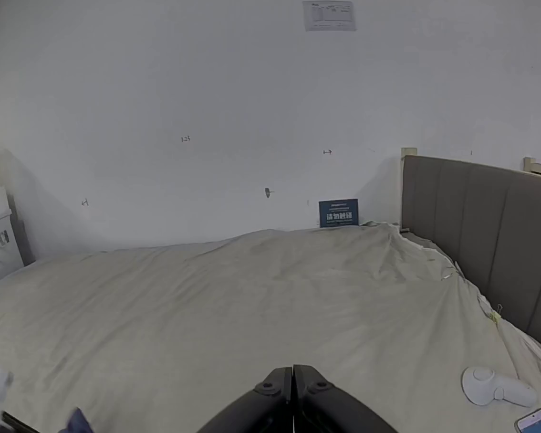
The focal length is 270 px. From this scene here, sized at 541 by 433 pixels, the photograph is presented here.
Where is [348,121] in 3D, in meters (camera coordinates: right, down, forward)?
(0.331, -0.423, 1.110)

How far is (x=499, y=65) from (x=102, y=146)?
2.09 m

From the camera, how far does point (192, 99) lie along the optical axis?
1.12 meters

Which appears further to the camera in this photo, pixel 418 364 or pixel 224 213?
pixel 224 213

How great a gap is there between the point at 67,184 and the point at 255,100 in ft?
3.59

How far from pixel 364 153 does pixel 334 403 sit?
1.19 m

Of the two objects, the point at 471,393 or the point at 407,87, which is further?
the point at 407,87

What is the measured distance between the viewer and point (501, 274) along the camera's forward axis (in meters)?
0.43

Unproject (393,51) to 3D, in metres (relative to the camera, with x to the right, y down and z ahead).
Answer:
(0.530, -0.772, 1.012)

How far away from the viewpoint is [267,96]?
1.11 meters

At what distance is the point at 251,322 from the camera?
1.839 ft

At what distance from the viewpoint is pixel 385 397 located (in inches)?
12.49

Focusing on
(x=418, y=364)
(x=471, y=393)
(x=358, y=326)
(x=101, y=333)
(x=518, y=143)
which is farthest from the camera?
(x=518, y=143)

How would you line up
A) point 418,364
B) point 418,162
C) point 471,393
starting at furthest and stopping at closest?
point 418,162 → point 418,364 → point 471,393

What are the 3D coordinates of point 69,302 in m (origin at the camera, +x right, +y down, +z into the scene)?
(-0.674, 0.256, 0.711)

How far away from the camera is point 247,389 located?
0.38 meters

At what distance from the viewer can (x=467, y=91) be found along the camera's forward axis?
101.8 cm

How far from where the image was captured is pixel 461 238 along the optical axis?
604 millimetres

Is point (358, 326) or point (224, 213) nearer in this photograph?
point (358, 326)

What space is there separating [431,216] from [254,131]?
30.77 inches

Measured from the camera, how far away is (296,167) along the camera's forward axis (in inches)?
46.19

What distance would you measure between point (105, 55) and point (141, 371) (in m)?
1.42

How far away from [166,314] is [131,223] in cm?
81.1
